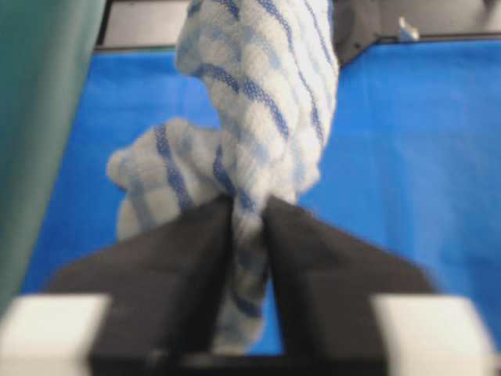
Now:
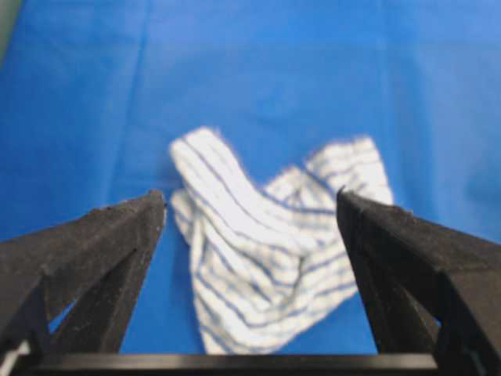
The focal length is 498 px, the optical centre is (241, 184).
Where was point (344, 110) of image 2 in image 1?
[340, 202]
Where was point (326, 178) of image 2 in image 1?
hidden
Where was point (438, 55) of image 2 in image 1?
[416, 154]
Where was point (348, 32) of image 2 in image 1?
[342, 137]
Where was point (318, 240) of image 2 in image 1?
hidden
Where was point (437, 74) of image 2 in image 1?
[416, 170]
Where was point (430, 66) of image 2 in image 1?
[409, 163]
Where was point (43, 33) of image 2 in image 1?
[93, 142]
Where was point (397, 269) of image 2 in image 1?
on the gripper
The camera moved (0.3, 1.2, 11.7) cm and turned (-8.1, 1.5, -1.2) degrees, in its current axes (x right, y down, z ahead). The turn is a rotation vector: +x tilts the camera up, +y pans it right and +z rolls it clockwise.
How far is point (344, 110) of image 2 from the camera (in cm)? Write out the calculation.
Match in image 1: (340, 202)
Lens distortion: small
With the camera's turn undone = (340, 202) rotated by (8.1, -1.5, 1.2) degrees = (327, 133)
Disparity in y = 133 − 110 = 23 px
Pixels from centre = 133 − 184 = -51 px
Depth = (focal length × move down − pixels from centre × move ahead) / disparity = (498 × 1.2 − (-51) × 11.7) / 23 = (597.6 − (-596.7)) / 23 = 1194.3 / 23 = 51.9 cm
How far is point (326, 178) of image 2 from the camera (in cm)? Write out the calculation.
Match in image 1: hidden, so can't triangulate
Depth ≈ 44.2 cm
